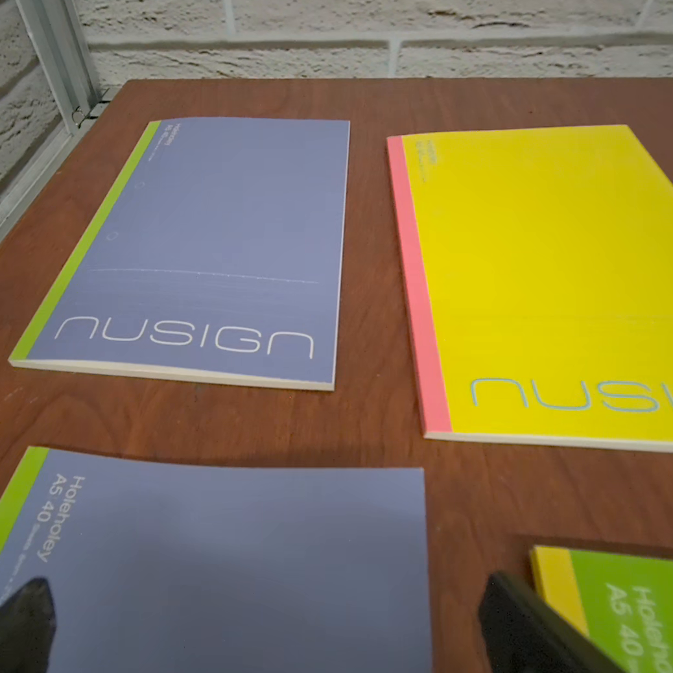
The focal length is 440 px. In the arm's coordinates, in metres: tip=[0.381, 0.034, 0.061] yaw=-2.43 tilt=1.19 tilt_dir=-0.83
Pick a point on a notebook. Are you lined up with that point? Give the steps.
Notebook: at (234, 582)
Spot straight below the gripper: (289, 629)
Error right in the picture ~ -0.018 m
Error up in the picture ~ 0.013 m
Picture right, in the arm's axes = (cos(yaw), sin(yaw)) = (cos(-2.43), sin(-2.43)) = (-0.757, -0.653)
Picture up, in the arm's axes = (-sin(yaw), cos(yaw)) = (0.653, -0.757)
Move = error right * picture right + error up * picture up = -0.018 * (-0.757, -0.653) + 0.013 * (0.653, -0.757) = (0.022, 0.002) m
Target = tip + move = (0.381, 0.034) + (0.022, 0.002) = (0.403, 0.036) m
Length of the move = sqrt(0.022**2 + 0.002**2) = 0.022 m
Lined up (within 0.02 m)? 0.022 >= 0.02, so no
